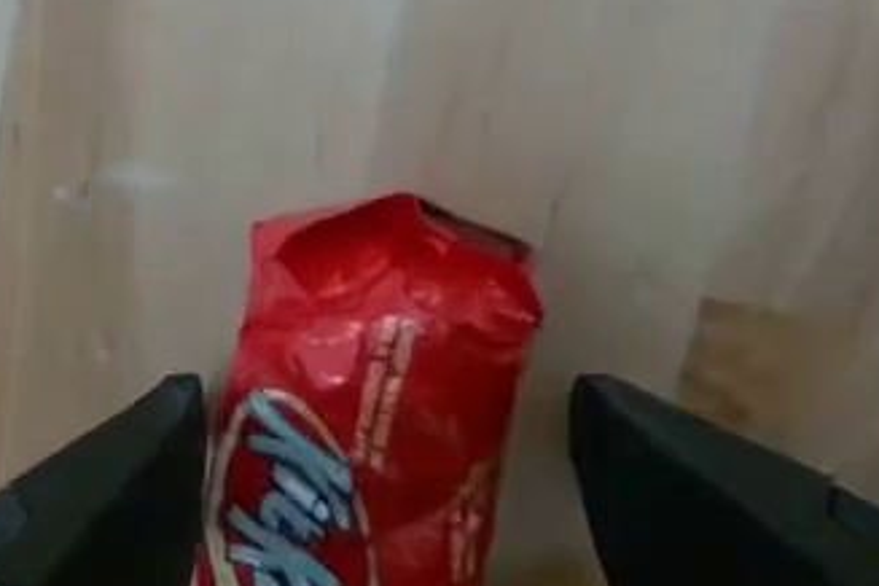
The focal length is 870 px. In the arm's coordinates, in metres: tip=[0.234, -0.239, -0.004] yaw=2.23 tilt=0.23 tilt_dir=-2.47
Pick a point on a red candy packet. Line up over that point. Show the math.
Red candy packet: at (393, 302)
Going straight down, the gripper lands at: (394, 413)
Offset right in the picture ≈ -0.002 m
Offset up in the picture ≈ 0.017 m
Picture right, in the arm's axes = (cos(yaw), sin(yaw)) = (cos(2.23), sin(2.23)) = (-0.612, 0.790)
Picture up, in the arm's axes = (-sin(yaw), cos(yaw)) = (-0.790, -0.612)
Move = offset right × picture right + offset up × picture up = -0.002 × (-0.612, 0.790) + 0.017 × (-0.790, -0.612) = (-0.012, -0.012) m
Target = tip + move = (0.234, -0.239) + (-0.012, -0.012) = (0.222, -0.251) m
Distance to move = √((-0.012)² + (-0.012)²) = 0.017 m
Lined up to begin with (within 0.02 m)? 0.017 < 0.02, so yes
